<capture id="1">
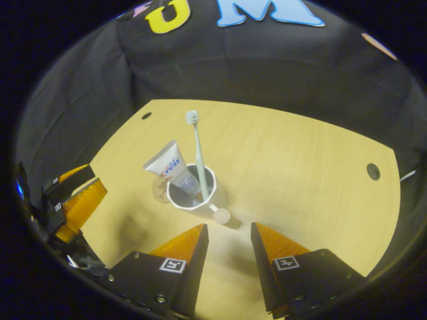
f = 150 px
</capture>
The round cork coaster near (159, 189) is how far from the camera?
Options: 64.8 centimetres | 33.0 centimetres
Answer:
33.0 centimetres
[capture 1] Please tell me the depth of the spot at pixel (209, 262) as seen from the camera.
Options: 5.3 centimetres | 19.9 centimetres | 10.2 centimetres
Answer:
19.9 centimetres
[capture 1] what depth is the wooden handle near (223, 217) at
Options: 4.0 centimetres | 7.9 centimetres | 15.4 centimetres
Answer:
15.4 centimetres
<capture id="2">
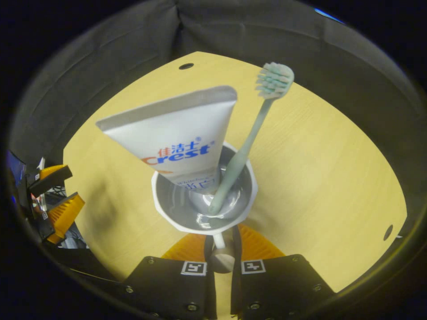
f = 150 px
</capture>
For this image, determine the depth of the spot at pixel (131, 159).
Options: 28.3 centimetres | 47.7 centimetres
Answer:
28.3 centimetres
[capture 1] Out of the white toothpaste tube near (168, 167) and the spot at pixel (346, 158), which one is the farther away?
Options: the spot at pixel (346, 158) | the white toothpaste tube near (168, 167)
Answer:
the spot at pixel (346, 158)
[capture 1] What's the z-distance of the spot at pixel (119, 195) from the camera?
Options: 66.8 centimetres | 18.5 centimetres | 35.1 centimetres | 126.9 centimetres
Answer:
35.1 centimetres
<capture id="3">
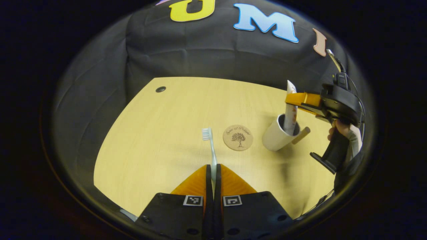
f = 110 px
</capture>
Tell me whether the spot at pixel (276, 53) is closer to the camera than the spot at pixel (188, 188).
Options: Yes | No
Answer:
No
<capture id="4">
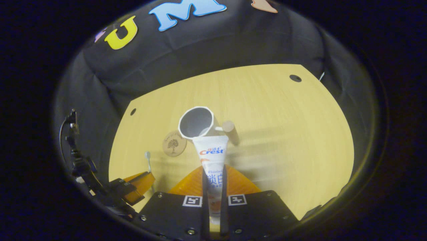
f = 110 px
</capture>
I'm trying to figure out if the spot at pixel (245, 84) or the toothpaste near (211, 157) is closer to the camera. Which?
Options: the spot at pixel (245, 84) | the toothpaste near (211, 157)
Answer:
the toothpaste near (211, 157)
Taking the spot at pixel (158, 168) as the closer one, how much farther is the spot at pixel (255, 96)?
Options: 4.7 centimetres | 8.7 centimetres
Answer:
4.7 centimetres
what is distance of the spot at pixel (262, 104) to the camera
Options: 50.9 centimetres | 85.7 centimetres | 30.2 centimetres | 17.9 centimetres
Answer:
30.2 centimetres
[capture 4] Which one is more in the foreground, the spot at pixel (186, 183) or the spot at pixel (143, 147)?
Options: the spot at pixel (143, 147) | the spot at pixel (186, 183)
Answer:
the spot at pixel (186, 183)
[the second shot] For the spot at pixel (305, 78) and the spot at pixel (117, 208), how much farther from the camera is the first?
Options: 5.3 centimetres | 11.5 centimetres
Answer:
5.3 centimetres
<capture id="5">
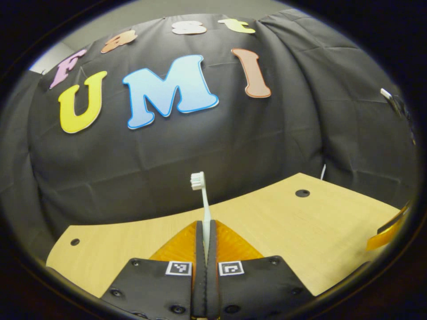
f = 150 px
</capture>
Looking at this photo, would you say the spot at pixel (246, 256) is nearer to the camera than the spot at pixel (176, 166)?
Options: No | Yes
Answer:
Yes
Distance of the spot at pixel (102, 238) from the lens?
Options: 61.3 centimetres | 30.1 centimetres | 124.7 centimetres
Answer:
30.1 centimetres
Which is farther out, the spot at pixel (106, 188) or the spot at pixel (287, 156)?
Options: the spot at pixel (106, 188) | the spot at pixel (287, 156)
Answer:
the spot at pixel (287, 156)
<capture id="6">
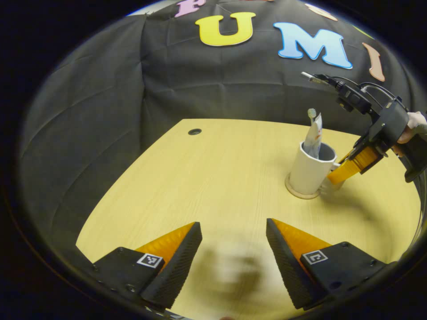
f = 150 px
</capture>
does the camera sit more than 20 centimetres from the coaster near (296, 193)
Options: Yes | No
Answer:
Yes
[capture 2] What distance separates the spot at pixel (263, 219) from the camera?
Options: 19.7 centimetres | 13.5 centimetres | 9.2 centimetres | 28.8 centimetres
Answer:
19.7 centimetres
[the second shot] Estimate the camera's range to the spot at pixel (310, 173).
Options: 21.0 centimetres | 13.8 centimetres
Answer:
21.0 centimetres
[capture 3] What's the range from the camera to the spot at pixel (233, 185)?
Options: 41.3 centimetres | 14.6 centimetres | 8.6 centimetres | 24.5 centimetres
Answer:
8.6 centimetres
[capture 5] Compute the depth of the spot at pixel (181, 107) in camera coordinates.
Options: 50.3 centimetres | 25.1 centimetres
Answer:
50.3 centimetres
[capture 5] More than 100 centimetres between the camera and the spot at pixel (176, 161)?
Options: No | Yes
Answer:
No
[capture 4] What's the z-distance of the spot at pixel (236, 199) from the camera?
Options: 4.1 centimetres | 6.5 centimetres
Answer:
6.5 centimetres
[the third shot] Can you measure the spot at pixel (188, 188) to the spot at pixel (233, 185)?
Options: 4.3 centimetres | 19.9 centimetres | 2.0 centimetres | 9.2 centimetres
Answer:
4.3 centimetres
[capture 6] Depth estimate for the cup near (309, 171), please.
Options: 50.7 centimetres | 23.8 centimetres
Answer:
23.8 centimetres
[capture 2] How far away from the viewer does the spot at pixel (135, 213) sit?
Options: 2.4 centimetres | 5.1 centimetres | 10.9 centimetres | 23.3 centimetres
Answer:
23.3 centimetres
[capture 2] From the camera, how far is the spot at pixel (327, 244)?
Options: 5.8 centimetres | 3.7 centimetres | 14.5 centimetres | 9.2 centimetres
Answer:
14.5 centimetres
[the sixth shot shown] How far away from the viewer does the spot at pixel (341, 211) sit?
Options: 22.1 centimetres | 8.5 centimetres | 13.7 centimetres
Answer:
22.1 centimetres
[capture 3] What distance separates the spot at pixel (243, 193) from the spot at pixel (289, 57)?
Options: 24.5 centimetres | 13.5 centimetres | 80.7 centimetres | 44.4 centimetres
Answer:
80.7 centimetres
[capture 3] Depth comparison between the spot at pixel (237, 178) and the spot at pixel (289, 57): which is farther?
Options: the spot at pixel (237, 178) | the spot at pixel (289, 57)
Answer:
the spot at pixel (289, 57)
